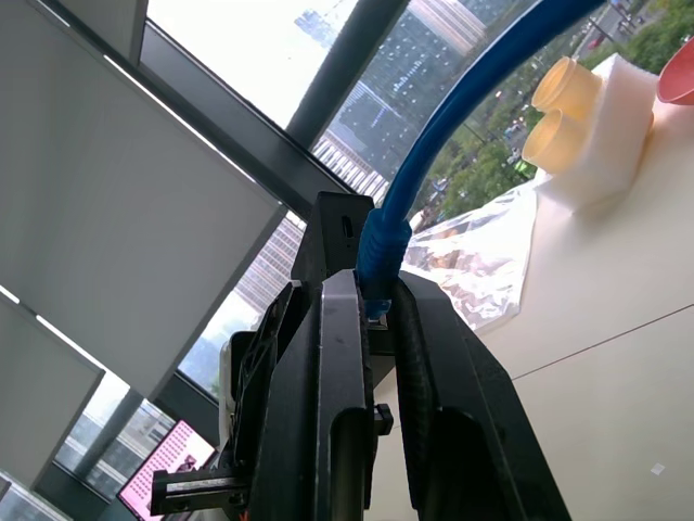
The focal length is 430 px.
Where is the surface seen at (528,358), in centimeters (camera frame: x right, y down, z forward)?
(17.3, 9.1, 39.6)

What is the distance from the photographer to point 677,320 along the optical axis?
11.12 inches

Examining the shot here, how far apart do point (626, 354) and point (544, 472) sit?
11.85 inches

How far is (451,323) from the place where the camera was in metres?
0.075

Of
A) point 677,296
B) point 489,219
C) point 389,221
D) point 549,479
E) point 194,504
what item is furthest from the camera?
point 489,219

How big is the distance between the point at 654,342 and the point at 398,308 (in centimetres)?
28.9

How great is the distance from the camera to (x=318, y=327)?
0.247 feet

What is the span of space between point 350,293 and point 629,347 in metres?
0.304

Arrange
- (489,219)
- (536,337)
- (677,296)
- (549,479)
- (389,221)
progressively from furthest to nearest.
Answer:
(489,219), (536,337), (677,296), (389,221), (549,479)

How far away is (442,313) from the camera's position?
0.255ft

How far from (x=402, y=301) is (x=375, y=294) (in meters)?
0.012

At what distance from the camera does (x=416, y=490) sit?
66 millimetres

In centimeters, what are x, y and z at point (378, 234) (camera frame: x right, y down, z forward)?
(0.7, -0.5, 8.7)

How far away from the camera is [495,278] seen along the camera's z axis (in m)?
0.500

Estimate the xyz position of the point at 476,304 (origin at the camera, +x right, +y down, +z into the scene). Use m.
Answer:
(0.154, 0.050, 0.492)

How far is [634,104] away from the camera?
430 millimetres

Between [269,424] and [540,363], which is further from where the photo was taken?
[540,363]

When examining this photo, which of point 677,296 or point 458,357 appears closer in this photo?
point 458,357

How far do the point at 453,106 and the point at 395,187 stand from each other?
0.018m

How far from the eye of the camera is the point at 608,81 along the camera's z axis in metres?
0.422

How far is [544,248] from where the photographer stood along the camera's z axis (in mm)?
505

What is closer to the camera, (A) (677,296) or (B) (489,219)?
(A) (677,296)
